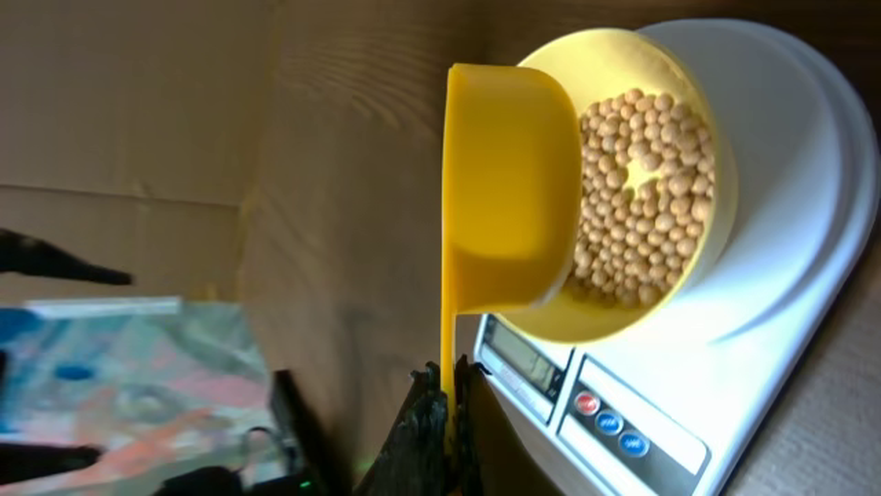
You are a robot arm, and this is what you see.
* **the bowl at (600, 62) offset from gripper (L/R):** 6.4 cm to the right
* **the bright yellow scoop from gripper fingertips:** 5.8 cm
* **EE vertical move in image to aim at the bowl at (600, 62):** Up
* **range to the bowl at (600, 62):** 17.4 cm
